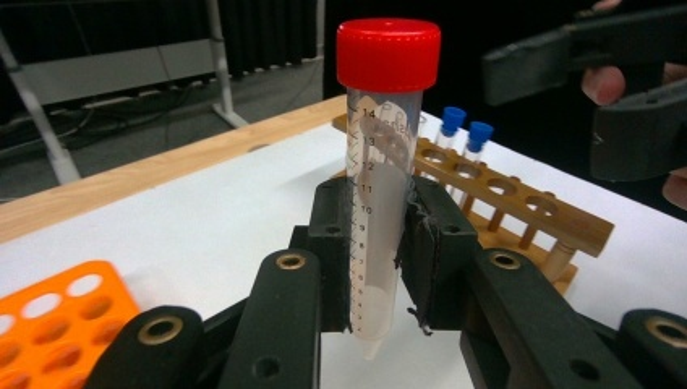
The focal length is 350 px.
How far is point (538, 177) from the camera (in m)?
0.440
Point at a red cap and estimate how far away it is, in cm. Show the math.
Position in the image: (388, 47)
Edge pixels: (337, 55), (438, 55)
Span in pixels = 438 - 337 = 101 px
Physical span ~ 1.8 cm
Depth = focal length * physical span / span in pixels = 350 * 1.8 / 101 = 6.2 cm
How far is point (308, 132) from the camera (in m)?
0.497
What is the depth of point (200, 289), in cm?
27.9
